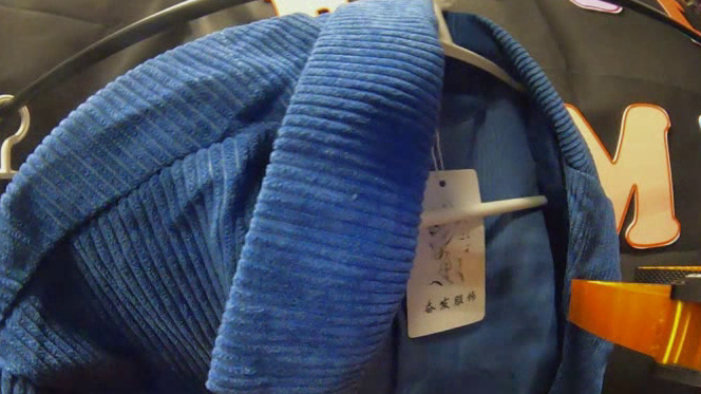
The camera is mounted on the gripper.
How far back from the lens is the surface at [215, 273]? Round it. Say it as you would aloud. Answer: eight centimetres
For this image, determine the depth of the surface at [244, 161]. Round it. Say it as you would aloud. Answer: eight centimetres
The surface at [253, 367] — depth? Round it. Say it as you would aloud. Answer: seven centimetres
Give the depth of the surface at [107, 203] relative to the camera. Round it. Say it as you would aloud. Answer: seven centimetres
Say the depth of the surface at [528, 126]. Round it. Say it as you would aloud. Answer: seventeen centimetres
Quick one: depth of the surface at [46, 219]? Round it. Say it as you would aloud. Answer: seven centimetres
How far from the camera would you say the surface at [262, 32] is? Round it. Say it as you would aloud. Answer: nine centimetres
